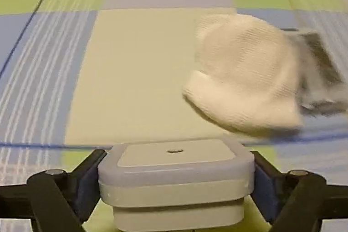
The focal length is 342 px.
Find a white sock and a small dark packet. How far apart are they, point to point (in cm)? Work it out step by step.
White sock: pixel (245, 76), depth ≈ 23.3 cm
Small dark packet: pixel (323, 68), depth ≈ 25.6 cm
Offset across the image ≈ 7.0 cm
Depth offset = 25.6 - 23.3 = 2.3 cm
Distance = √(offset across the image² + depth offset²) = √(7.0² + 2.3²) = 7.4 cm
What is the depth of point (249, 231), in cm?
17.5
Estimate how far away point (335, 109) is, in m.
0.253
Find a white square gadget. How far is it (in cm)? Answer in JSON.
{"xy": [176, 172], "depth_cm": 11.6}
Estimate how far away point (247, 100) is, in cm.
23.0
